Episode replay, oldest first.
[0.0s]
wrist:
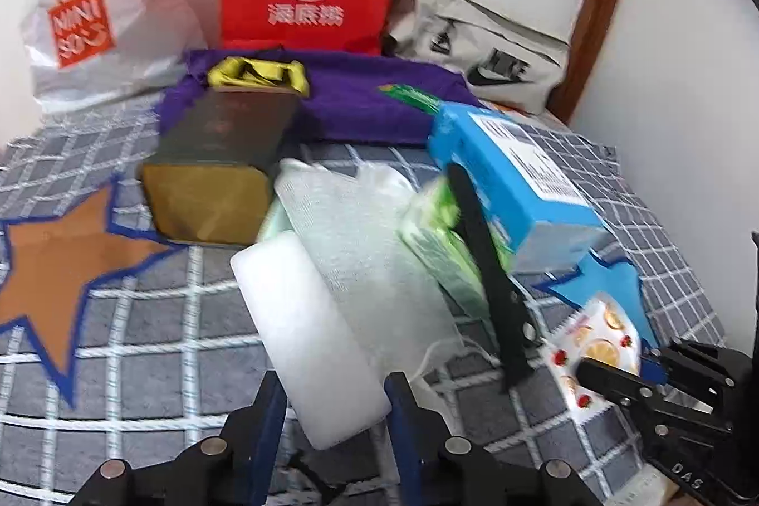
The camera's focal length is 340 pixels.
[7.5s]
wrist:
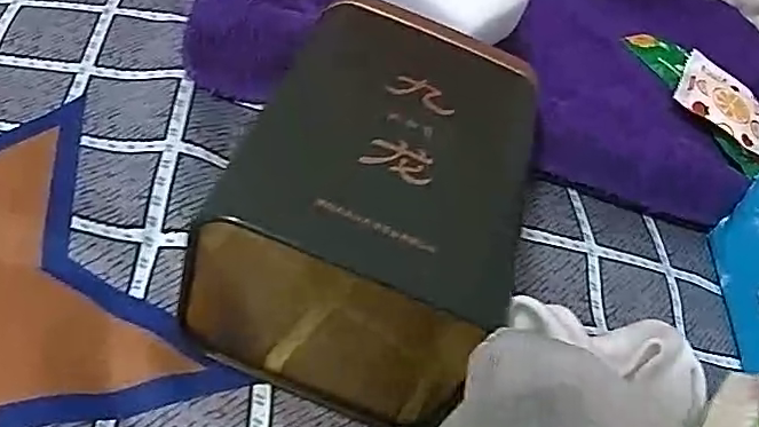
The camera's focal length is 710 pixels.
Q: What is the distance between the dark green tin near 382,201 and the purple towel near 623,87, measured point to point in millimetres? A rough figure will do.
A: Approximately 255 mm.
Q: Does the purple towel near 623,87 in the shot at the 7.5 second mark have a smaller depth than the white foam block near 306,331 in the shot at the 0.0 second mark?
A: No.
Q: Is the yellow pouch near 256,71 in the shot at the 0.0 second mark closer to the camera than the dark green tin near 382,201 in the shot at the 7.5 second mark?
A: No.
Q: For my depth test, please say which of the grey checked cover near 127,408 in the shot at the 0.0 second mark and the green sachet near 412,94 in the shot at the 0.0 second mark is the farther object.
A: The green sachet.
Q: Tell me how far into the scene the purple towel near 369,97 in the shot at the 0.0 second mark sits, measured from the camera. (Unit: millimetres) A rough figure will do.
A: Approximately 365 mm.
